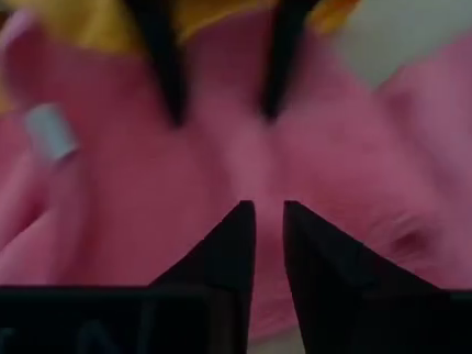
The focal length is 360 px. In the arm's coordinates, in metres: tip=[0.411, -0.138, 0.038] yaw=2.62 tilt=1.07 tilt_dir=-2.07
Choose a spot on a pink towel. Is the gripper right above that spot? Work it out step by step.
Pink towel: at (262, 196)
Where the gripper would land: (272, 260)
Offset right in the picture ~ -0.002 m
Offset up in the picture ~ 0.026 m
Picture right, in the arm's axes = (cos(yaw), sin(yaw)) = (cos(2.62), sin(2.62)) = (-0.867, 0.498)
Picture up, in the arm's axes = (-sin(yaw), cos(yaw)) = (-0.498, -0.867)
Move = offset right * picture right + offset up * picture up = -0.002 * (-0.867, 0.498) + 0.026 * (-0.498, -0.867) = (-0.011, -0.024) m
Target = tip + move = (0.411, -0.138) + (-0.011, -0.024) = (0.400, -0.162) m
Length of the move = sqrt((-0.011)**2 + (-0.024)**2) = 0.026 m
Lined up (within 0.02 m)? 0.026 >= 0.02, so no
